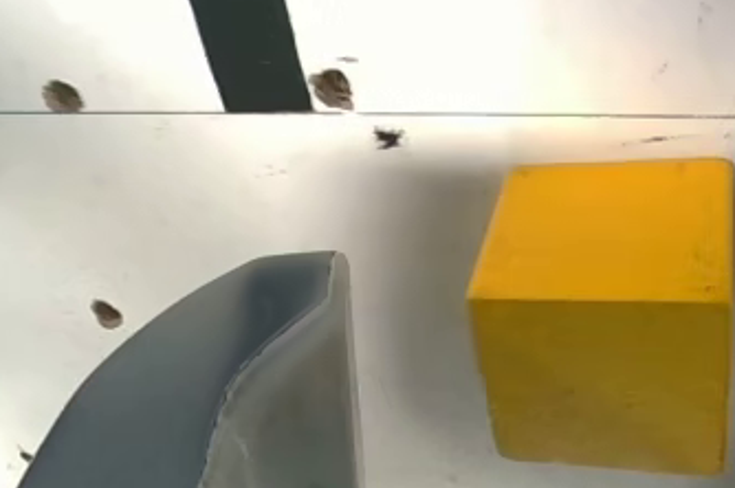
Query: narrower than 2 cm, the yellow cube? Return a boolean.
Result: false
